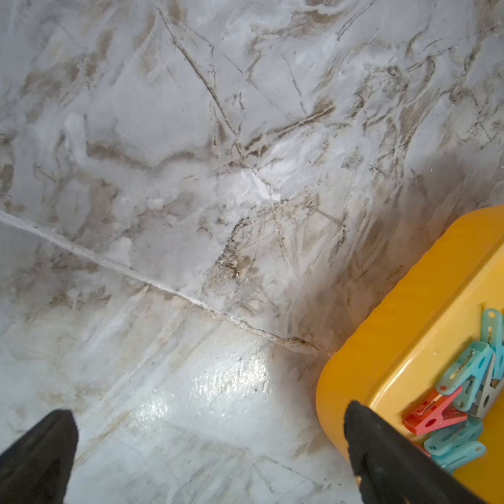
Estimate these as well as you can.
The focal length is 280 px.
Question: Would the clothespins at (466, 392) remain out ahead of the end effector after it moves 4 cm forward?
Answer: yes

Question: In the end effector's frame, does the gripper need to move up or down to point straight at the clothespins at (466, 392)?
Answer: down

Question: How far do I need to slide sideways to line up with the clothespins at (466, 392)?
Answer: right: 22.0 cm

